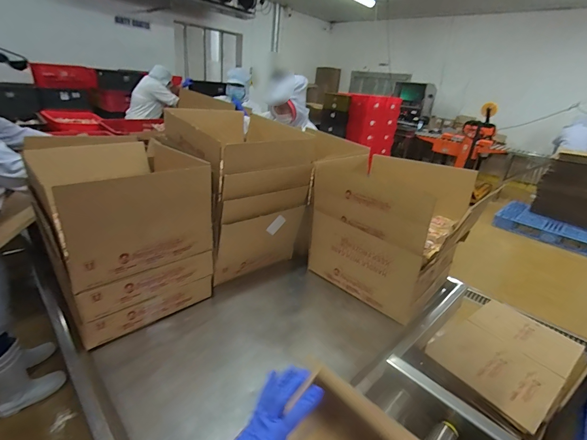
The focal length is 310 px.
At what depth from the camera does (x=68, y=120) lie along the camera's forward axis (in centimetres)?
220.0

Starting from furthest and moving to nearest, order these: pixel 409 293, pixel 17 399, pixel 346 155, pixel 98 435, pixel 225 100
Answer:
pixel 225 100
pixel 17 399
pixel 346 155
pixel 409 293
pixel 98 435

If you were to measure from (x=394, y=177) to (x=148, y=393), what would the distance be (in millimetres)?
975

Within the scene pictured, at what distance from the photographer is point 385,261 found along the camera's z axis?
92.8cm

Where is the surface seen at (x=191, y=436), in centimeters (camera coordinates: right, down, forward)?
(-20.4, 43.4, 62.2)

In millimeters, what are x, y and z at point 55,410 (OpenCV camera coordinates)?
(-1080, 867, 1413)

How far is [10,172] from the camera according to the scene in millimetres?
972

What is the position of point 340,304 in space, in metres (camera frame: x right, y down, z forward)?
(0.155, 0.277, 1.020)

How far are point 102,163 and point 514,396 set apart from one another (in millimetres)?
1779

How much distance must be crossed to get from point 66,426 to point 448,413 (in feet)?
5.195

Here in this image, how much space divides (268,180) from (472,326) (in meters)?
1.290

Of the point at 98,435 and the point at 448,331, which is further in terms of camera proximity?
the point at 448,331

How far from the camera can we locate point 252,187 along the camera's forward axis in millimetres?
906

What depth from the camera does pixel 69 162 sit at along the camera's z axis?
3.385 feet

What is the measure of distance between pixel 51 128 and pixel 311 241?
198.9 centimetres

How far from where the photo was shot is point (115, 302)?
0.753 m

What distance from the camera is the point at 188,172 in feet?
2.479

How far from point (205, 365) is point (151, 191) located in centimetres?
43.3

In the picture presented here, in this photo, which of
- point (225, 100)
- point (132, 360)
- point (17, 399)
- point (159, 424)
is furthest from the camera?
point (225, 100)

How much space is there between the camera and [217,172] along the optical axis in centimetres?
80.7

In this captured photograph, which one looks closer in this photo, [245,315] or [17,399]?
[245,315]

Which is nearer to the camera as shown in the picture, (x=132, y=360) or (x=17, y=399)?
(x=132, y=360)

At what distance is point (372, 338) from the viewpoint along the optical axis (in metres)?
0.898
